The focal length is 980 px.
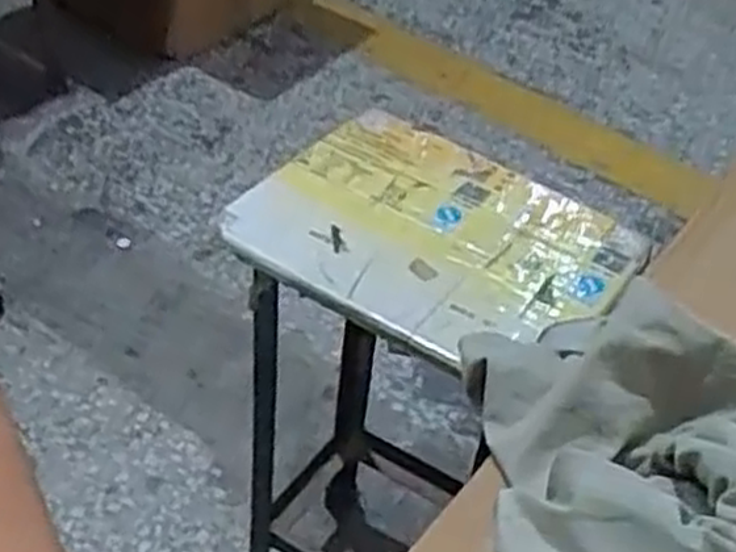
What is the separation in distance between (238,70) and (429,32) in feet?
1.418

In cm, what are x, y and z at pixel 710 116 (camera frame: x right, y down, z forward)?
(70.8, -32.8, 202.0)

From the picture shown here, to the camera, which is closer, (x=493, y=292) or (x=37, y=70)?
(x=493, y=292)

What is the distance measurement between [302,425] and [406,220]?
0.590 metres

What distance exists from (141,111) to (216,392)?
61.9 cm

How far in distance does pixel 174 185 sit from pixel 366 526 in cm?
67.9

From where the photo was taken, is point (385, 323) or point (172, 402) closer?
point (385, 323)

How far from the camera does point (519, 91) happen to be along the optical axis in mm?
1941

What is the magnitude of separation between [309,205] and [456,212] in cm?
12.0

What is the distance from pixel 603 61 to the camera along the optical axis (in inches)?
82.30

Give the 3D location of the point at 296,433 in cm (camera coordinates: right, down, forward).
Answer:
(-9.6, 21.3, 131.1)

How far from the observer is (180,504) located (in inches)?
48.27

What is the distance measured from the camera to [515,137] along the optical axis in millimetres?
1870

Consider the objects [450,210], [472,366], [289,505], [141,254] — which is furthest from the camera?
[141,254]

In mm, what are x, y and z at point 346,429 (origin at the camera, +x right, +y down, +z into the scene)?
(-25, 179, 1129)

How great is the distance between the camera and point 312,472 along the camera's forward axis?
112.6cm

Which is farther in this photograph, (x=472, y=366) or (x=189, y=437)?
(x=189, y=437)

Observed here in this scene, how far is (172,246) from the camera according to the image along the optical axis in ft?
4.993

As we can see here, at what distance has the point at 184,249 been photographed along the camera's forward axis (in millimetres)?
1510

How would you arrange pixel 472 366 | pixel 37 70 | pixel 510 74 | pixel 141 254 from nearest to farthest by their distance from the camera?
pixel 472 366 < pixel 141 254 < pixel 37 70 < pixel 510 74

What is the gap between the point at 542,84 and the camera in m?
2.042

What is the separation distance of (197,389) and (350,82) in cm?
74.2

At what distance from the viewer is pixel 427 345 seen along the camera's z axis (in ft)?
2.279
